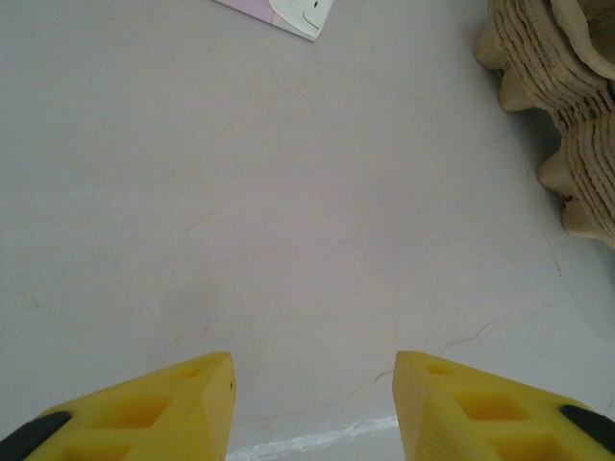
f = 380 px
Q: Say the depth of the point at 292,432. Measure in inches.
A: 8.3 inches
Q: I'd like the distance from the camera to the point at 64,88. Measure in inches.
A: 8.2 inches
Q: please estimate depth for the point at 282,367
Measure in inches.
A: 8.5 inches
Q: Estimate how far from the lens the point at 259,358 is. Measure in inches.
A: 8.4 inches
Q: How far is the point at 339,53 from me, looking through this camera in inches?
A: 10.4 inches
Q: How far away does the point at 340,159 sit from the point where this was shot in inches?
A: 9.8 inches
